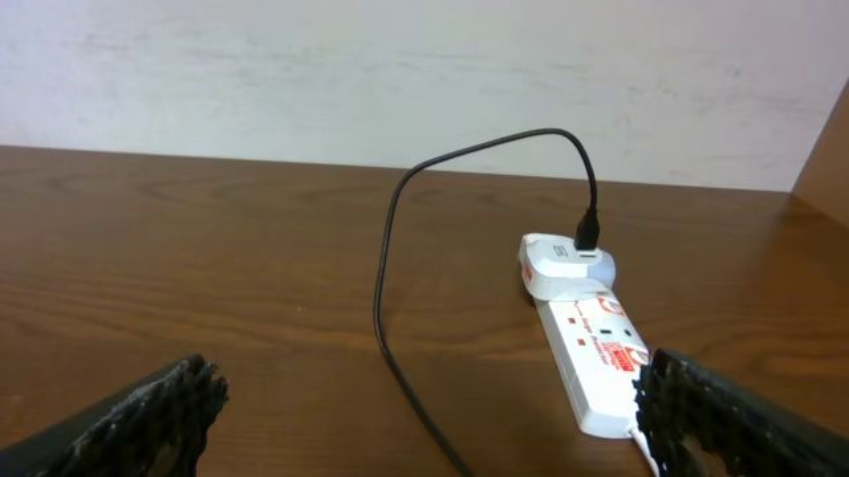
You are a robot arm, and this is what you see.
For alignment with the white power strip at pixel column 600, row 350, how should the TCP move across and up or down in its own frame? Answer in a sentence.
The gripper should go 0.124 meters to the right and 0.126 meters down.
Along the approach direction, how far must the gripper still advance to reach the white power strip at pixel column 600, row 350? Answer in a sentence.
In the pointing direction, the distance still to close between the jaws and the white power strip at pixel column 600, row 350 is 0.168 meters.
